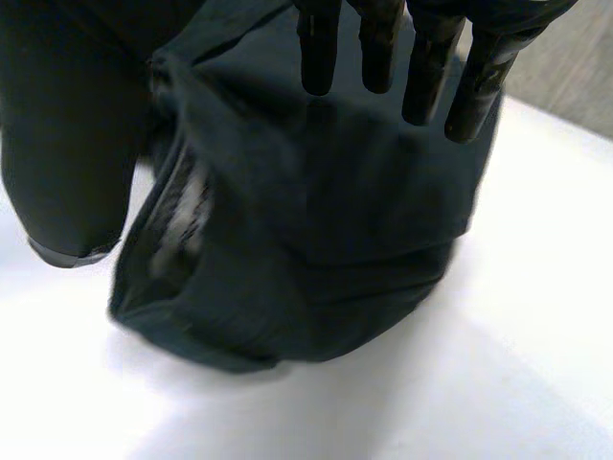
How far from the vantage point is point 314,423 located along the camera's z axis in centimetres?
24.8

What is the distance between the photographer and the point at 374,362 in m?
0.28

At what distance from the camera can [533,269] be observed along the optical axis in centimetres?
35.2

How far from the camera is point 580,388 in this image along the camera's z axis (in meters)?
0.28

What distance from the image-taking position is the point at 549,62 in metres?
0.58

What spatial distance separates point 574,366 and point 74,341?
37.9 centimetres

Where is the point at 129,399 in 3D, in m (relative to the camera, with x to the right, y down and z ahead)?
(-0.116, 0.115, 0.251)

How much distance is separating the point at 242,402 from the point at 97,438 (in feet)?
0.30

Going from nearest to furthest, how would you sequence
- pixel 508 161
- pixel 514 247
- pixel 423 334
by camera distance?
pixel 423 334
pixel 514 247
pixel 508 161

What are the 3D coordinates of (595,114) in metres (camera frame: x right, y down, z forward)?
(0.432, -0.166, 0.553)

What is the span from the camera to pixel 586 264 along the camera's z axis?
0.36m

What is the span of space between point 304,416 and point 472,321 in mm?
157

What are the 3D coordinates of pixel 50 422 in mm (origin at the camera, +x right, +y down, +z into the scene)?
(-162, 125, 239)

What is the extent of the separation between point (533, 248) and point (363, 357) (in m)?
0.22

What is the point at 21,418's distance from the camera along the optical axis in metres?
0.24

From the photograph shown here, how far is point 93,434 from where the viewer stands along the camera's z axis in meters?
0.23

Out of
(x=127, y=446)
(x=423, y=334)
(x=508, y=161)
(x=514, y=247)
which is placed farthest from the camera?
(x=508, y=161)

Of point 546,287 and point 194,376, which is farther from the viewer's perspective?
point 546,287

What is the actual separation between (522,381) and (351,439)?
13.7cm

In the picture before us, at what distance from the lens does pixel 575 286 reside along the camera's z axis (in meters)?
0.34

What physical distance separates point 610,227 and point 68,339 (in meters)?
0.52

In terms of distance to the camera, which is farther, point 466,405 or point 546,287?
point 546,287

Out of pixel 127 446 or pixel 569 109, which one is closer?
pixel 127 446
